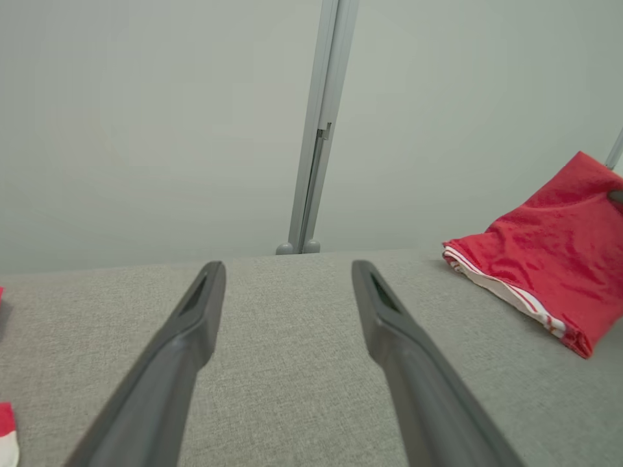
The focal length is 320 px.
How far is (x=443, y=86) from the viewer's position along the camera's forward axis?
0.72 metres

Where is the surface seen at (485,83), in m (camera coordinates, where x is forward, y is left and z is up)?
(0.758, -0.399, 0.346)

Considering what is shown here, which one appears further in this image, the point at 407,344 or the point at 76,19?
the point at 76,19

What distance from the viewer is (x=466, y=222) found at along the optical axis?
3.092 feet

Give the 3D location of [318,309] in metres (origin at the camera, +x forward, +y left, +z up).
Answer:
(0.291, -0.006, -0.070)

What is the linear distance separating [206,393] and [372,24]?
666mm

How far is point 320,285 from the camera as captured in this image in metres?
0.34

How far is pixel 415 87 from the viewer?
696mm

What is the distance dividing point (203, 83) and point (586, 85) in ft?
3.28

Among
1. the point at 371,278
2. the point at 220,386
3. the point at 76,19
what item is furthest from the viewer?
the point at 76,19

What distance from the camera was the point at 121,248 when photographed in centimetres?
58.3

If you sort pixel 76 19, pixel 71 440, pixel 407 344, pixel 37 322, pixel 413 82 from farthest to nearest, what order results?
pixel 413 82 → pixel 76 19 → pixel 37 322 → pixel 71 440 → pixel 407 344

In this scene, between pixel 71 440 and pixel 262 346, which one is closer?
pixel 71 440

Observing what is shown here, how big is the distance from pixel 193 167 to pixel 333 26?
354 millimetres

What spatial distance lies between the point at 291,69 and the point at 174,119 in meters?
0.22

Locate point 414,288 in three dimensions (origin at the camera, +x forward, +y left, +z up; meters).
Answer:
(0.356, -0.113, -0.062)

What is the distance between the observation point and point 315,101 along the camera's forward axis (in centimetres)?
62.4

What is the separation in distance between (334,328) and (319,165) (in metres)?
0.48

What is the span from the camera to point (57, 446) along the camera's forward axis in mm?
147

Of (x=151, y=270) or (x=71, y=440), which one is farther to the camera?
(x=151, y=270)

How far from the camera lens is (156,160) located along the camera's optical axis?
0.55 m

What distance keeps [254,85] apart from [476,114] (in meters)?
0.54

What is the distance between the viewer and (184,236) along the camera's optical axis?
2.047 feet
